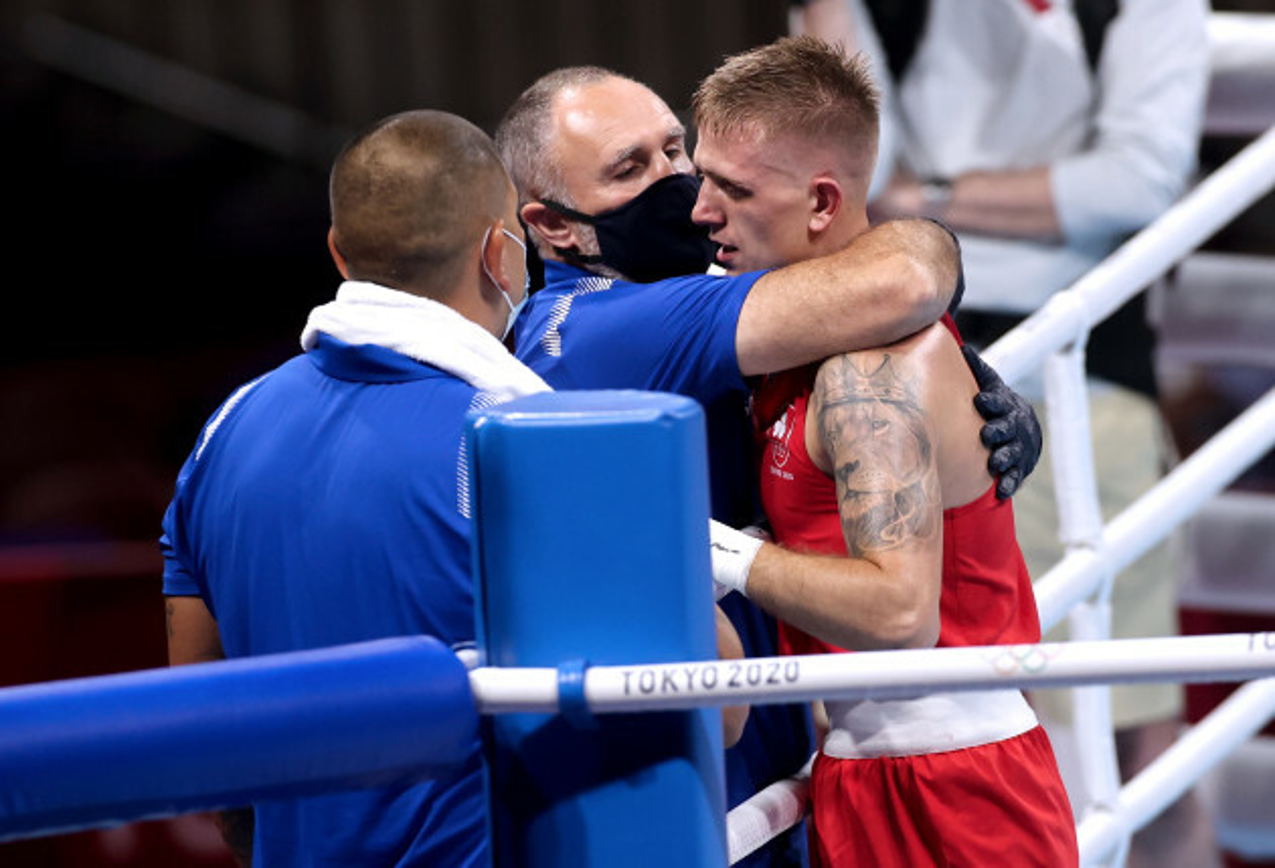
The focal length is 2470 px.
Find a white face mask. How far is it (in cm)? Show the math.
Location: (506, 296)
Endpoints: (502, 229), (508, 334)
Apparent span = sqrt((508 - 502)^2 + (334 - 229)^2) = 105 px
True span ≈ 11.3 cm
Distance from the camera = focal length * true span / apparent span = 2470 * 11.3 / 105 = 265.8 cm
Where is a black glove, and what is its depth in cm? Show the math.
Location: (1004, 427)
Endpoints: (972, 349), (1021, 484)
Apparent span = sqrt((1021 - 972)^2 + (484 - 349)^2) = 144 px
True span ≈ 14.9 cm
Distance from the camera = focal length * true span / apparent span = 2470 * 14.9 / 144 = 255.6 cm
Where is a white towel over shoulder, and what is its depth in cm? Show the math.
Location: (421, 336)
Endpoints: (318, 306), (547, 387)
Apparent span = sqrt((547 - 318)^2 + (387 - 306)^2) = 243 px
True span ≈ 24.2 cm
Distance from the camera = focal length * true span / apparent span = 2470 * 24.2 / 243 = 246.0 cm
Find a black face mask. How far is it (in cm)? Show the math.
Location: (648, 233)
Endpoints: (555, 247), (707, 229)
Apparent span = sqrt((707 - 555)^2 + (247 - 229)^2) = 153 px
True span ≈ 17.4 cm
Distance from the camera = focal length * true span / apparent span = 2470 * 17.4 / 153 = 280.9 cm
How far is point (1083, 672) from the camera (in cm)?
190.6
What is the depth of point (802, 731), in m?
2.696
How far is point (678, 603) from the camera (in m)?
1.931
